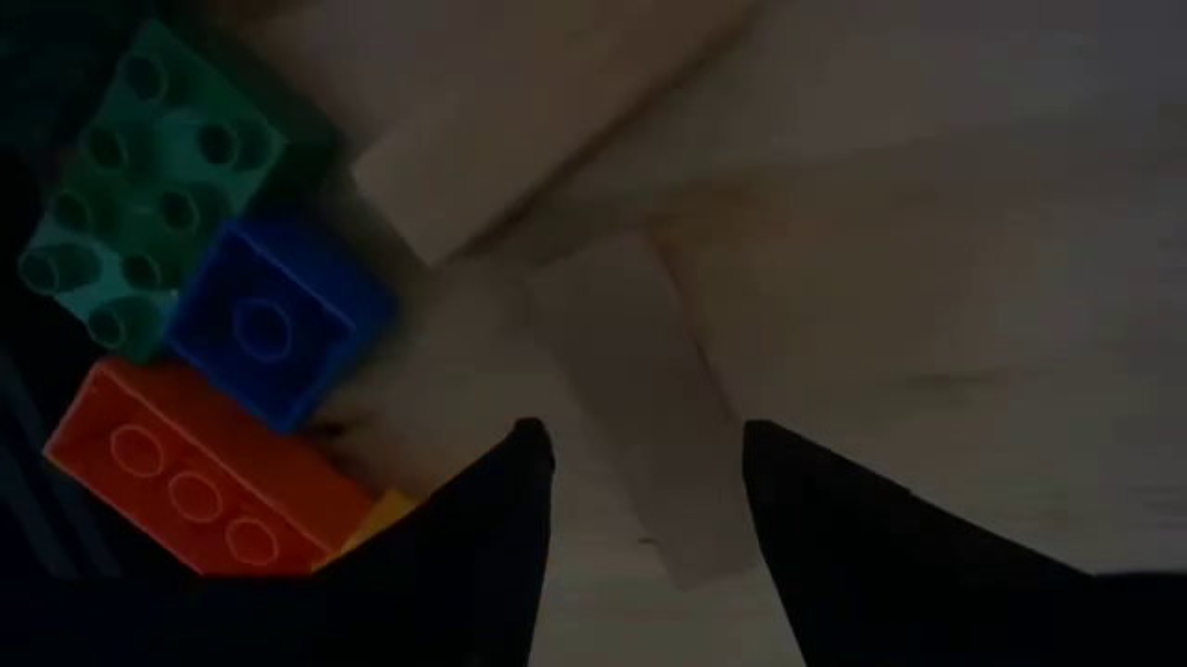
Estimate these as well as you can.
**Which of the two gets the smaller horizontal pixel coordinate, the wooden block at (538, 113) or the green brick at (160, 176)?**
the green brick

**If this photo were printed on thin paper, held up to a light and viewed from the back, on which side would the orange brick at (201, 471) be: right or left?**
right

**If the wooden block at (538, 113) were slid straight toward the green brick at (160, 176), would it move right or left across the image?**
left

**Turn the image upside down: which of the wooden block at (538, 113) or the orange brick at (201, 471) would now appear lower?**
the wooden block

